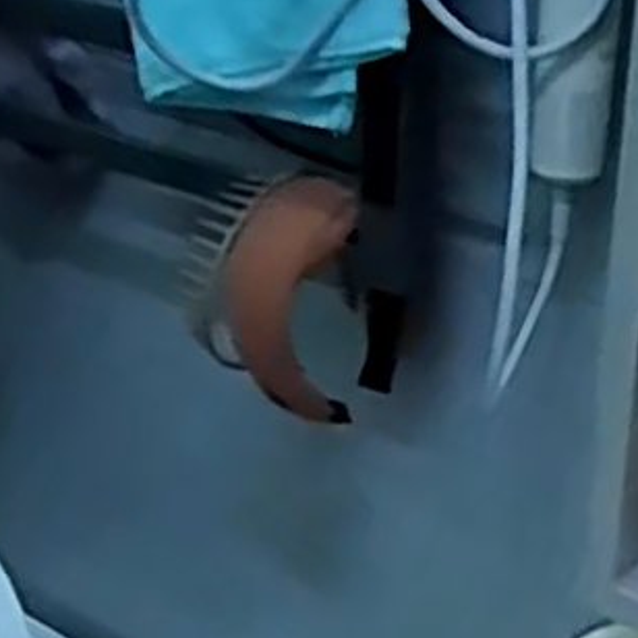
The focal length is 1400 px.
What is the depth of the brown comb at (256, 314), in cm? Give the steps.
Opposite edges: (301, 174), (301, 420)
Actual size ≈ 14.1 cm
Size in the image = 420 − 174 = 246 px
Distance from the camera = focal length × actual size / size in the image = 1400 × 14.1 / 246 = 80.2 cm
